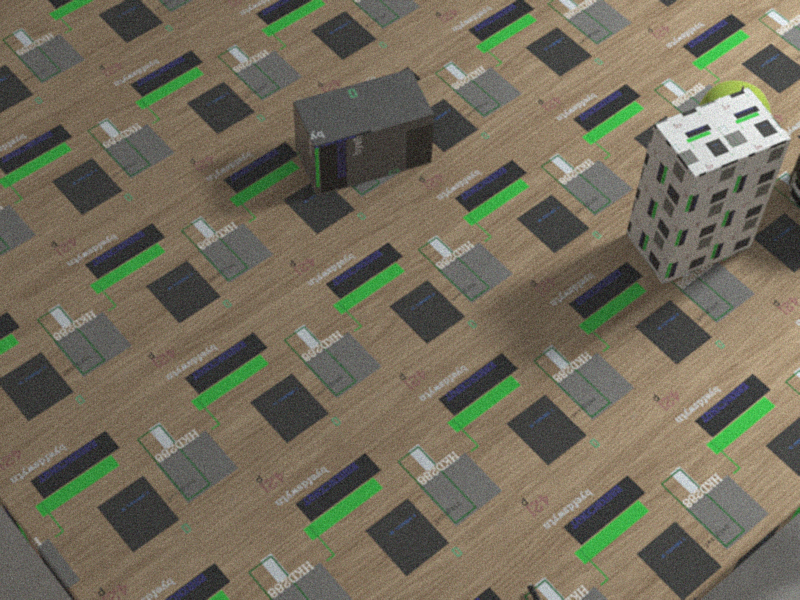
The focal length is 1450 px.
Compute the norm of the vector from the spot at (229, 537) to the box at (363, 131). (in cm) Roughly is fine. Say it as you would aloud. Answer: forty centimetres
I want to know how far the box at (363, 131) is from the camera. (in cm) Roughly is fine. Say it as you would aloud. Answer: one hundred thirty-six centimetres
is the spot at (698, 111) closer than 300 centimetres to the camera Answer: yes
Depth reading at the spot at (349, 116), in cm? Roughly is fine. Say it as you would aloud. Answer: one hundred thirty-seven centimetres
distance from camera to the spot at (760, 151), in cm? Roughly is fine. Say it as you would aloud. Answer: one hundred twenty-five centimetres
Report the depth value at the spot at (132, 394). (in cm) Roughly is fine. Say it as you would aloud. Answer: one hundred twenty-eight centimetres
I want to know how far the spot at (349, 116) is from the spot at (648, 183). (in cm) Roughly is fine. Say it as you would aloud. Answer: twenty-nine centimetres
